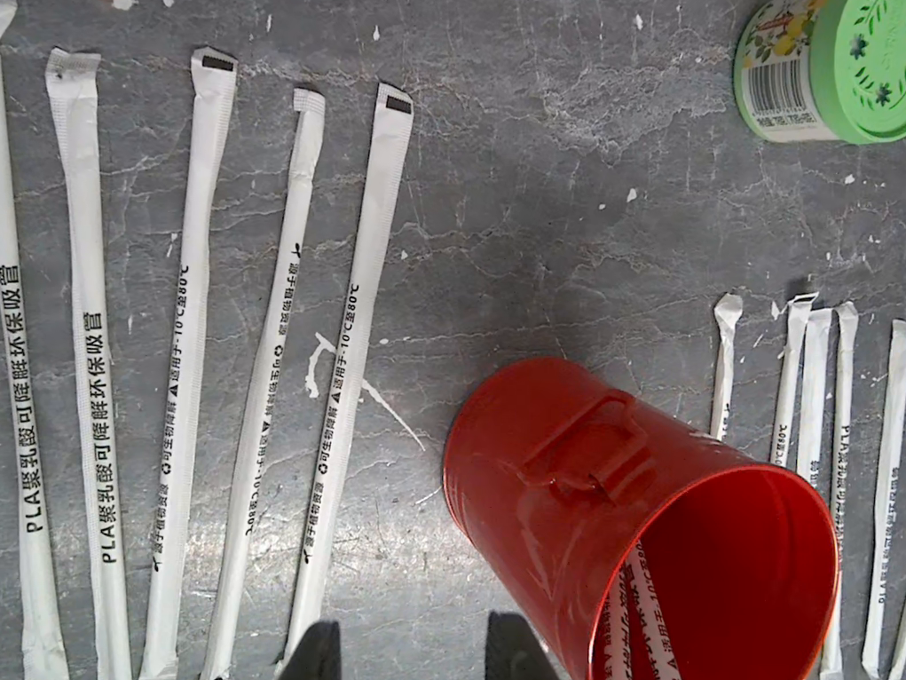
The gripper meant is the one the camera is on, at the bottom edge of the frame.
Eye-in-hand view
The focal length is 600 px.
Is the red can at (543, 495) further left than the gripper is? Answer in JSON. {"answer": false}
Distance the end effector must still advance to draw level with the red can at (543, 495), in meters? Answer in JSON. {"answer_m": 0.087}
